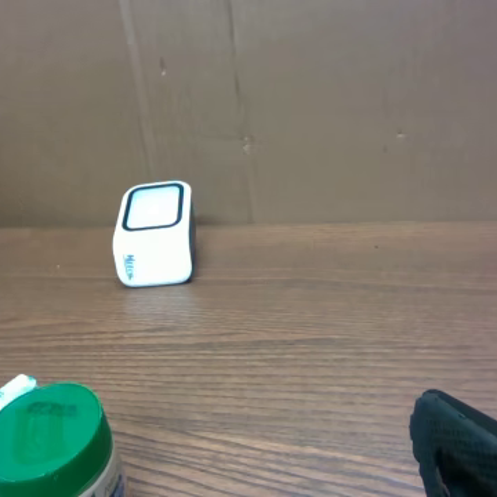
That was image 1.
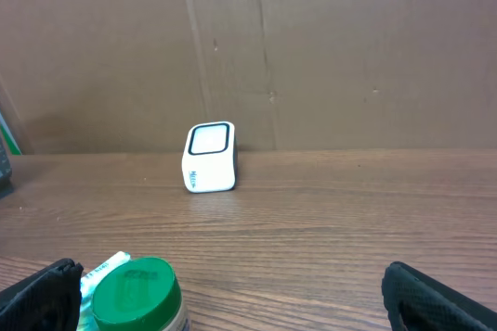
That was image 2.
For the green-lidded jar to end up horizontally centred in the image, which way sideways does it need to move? Right.
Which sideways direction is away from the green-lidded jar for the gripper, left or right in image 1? Right.
